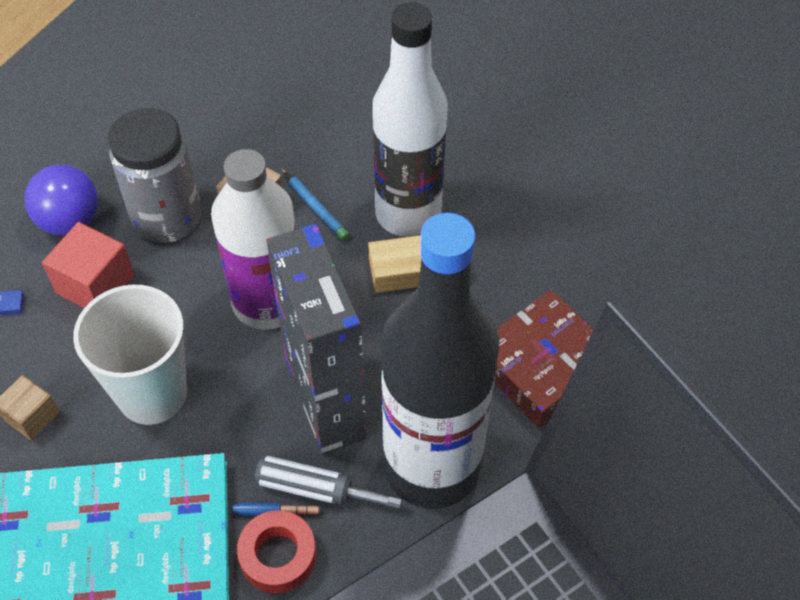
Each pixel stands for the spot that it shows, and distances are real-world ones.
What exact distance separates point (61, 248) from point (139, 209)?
0.236 feet

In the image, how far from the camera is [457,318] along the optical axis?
0.671 m

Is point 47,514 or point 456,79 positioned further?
point 456,79

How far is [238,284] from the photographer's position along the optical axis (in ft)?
2.931

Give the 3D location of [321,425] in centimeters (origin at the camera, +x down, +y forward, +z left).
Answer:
(9.4, 83.8, 5.9)

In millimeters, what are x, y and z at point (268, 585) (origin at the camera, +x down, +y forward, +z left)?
(206, 805, 95)

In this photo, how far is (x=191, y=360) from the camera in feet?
3.038

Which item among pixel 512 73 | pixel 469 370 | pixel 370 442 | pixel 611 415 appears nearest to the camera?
pixel 469 370

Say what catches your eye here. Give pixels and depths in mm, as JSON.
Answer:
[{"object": "jar", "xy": [154, 174], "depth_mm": 911}, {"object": "plug", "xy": [269, 507], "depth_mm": 845}]

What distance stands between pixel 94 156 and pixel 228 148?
0.125 metres

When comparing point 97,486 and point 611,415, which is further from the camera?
point 97,486

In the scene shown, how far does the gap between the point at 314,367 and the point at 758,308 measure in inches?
16.31

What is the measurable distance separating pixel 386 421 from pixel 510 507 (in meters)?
0.131

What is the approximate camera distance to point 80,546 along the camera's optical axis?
0.821 meters

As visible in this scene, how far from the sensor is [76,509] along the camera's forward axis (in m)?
0.837

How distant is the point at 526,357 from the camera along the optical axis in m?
0.894

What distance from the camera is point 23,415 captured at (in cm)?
86.2

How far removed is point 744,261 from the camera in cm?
98.3
